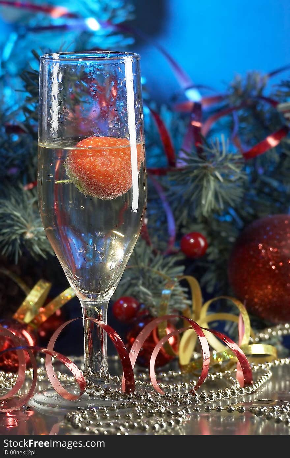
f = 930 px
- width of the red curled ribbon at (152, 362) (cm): 4
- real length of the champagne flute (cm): 18
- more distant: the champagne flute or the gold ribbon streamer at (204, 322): gold ribbon streamer
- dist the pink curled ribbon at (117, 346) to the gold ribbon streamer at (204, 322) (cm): 11
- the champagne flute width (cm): 6
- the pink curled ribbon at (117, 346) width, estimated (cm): 4
